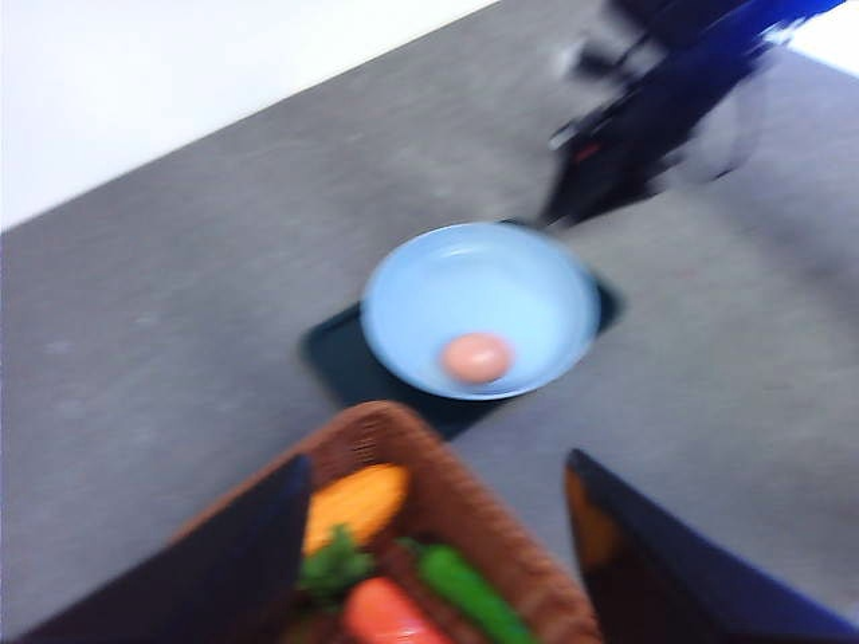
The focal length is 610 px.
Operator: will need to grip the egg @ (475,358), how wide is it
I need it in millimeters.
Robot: around 64 mm
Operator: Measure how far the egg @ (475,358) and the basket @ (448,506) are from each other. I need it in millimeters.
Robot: around 140 mm
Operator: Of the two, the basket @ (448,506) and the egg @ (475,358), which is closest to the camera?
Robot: the basket
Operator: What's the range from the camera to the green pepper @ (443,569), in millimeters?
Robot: around 397 mm
